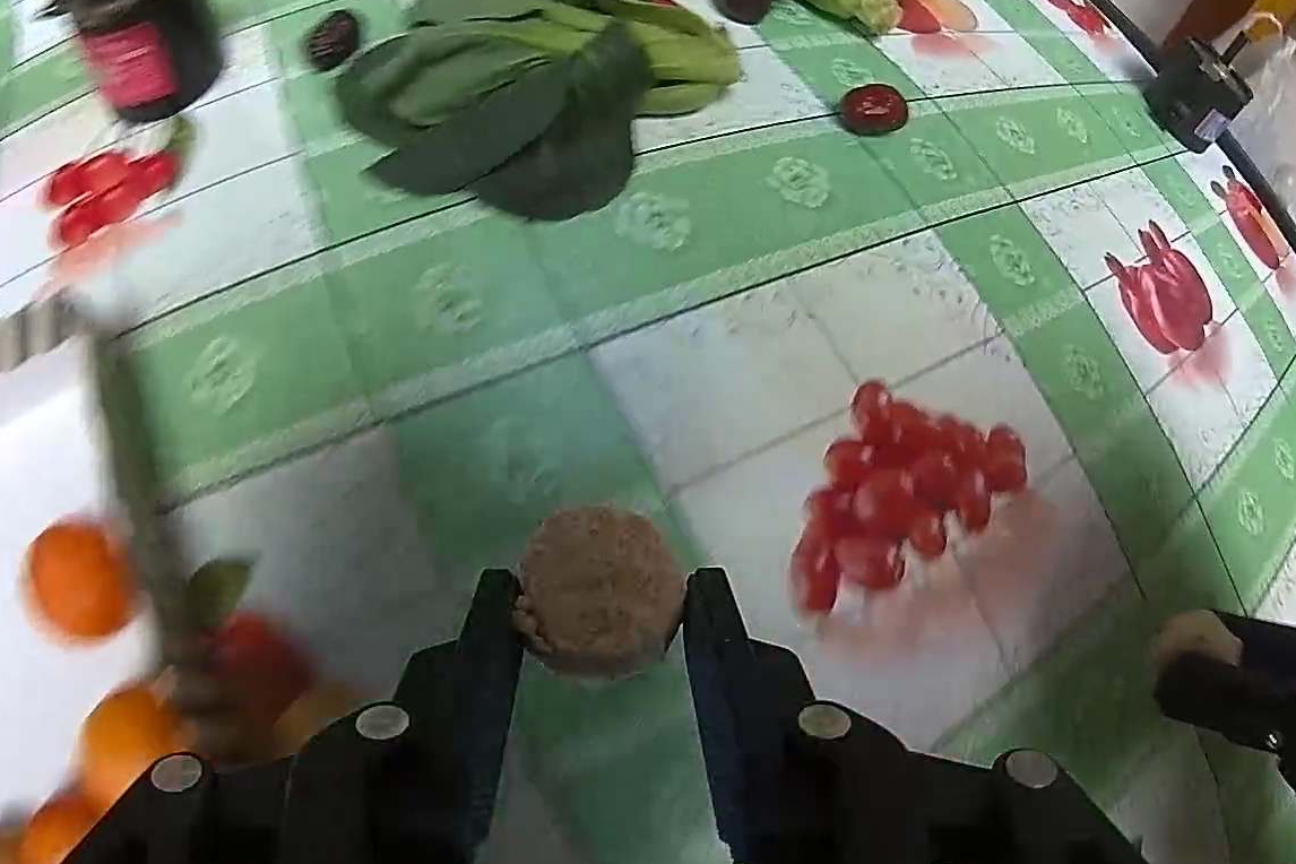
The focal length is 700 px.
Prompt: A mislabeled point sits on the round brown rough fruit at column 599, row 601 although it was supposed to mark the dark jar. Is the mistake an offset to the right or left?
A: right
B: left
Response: A

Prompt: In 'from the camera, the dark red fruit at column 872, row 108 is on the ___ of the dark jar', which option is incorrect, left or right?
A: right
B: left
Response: B

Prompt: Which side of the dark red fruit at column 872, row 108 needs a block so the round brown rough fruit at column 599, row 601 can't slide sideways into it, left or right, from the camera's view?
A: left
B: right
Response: A

